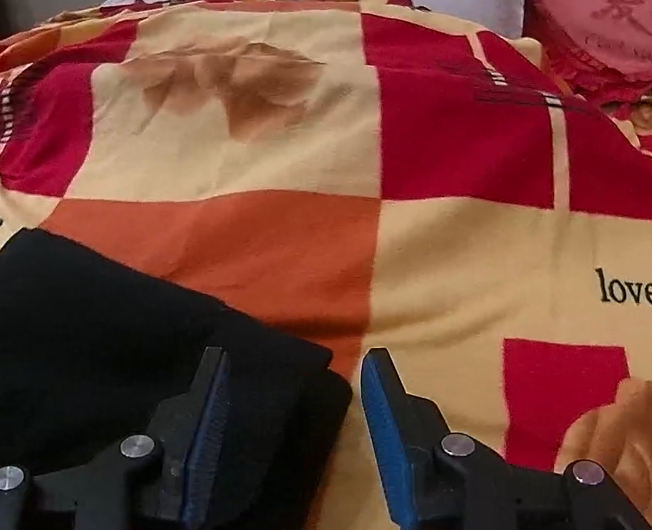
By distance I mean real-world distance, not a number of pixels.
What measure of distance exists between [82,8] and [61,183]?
1402 mm

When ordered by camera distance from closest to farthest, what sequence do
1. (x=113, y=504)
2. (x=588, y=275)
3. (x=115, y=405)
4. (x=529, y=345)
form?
(x=113, y=504)
(x=115, y=405)
(x=529, y=345)
(x=588, y=275)

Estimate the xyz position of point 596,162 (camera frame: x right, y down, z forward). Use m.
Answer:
(0.200, -0.073, 0.274)

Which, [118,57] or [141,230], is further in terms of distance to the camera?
[118,57]

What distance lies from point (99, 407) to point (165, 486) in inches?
4.60

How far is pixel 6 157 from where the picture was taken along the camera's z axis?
348 mm

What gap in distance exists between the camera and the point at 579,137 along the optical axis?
0.276 meters

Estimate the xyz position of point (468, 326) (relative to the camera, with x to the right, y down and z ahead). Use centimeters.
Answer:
(8.1, 3.5, 24.2)

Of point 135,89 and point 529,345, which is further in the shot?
point 135,89

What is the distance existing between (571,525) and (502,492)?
0.049 ft

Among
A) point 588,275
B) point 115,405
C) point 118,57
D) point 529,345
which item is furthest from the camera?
point 118,57

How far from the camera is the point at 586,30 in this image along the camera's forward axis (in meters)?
0.612

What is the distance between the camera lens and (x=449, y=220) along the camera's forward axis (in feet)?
0.893

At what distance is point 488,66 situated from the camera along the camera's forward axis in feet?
1.332

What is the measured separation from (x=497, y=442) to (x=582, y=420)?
5.5cm

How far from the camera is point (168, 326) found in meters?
0.180

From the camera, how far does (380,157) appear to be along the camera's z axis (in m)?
0.289

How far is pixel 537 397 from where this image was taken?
212 mm

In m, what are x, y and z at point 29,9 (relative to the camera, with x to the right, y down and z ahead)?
(-1.150, -1.010, 1.230)

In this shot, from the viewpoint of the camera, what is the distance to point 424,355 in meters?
0.230

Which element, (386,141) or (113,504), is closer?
(113,504)

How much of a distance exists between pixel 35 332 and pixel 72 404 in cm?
4.2

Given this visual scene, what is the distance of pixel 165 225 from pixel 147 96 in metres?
0.128
